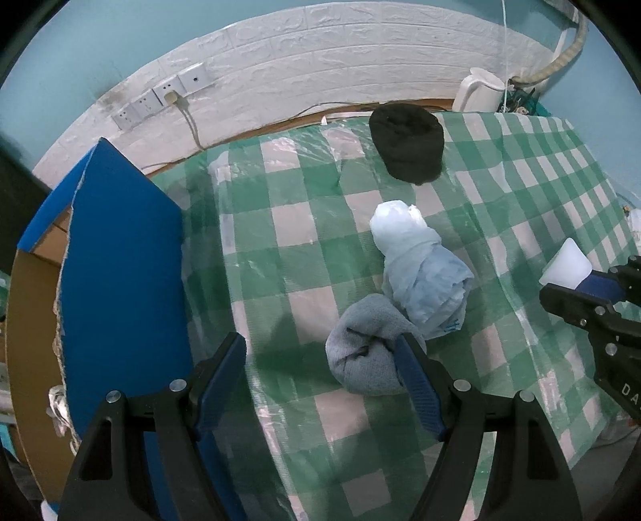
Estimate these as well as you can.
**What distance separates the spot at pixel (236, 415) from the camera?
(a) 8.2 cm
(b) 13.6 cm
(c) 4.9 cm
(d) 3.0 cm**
(b)

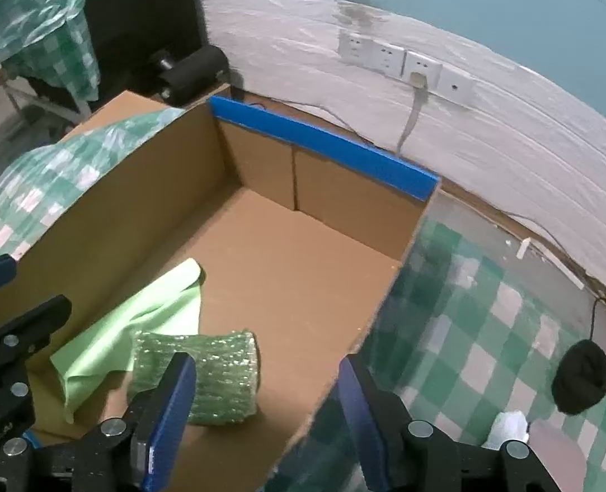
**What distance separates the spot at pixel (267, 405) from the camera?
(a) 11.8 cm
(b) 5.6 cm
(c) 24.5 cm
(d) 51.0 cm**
(c)

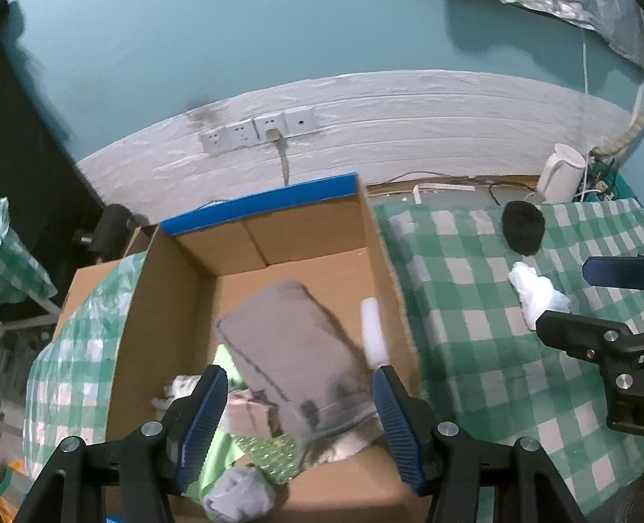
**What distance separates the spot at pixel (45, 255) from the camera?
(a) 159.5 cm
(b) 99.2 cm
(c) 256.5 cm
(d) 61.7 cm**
(d)

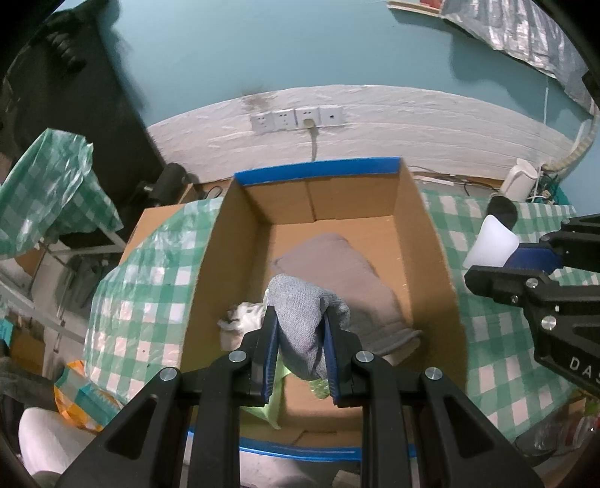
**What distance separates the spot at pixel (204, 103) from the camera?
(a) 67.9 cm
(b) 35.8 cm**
(a)

